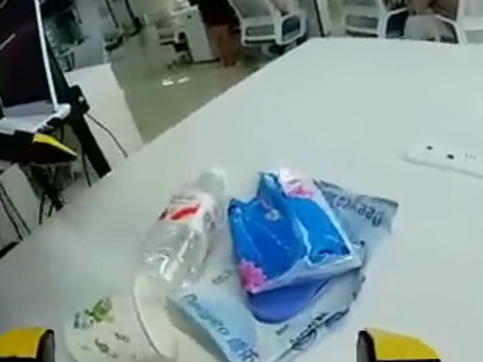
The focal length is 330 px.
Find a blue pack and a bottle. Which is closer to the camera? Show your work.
Blue pack: at (291, 242), depth ≈ 27.6 cm
Bottle: at (178, 239), depth ≈ 30.7 cm
Depths: 27.6 < 30.7
Answer: blue pack
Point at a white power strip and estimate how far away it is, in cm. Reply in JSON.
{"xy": [457, 156], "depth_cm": 32.4}
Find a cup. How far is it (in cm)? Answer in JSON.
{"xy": [124, 328], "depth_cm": 23.1}
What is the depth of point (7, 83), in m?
0.59
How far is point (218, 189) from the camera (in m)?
0.37
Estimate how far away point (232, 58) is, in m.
3.48
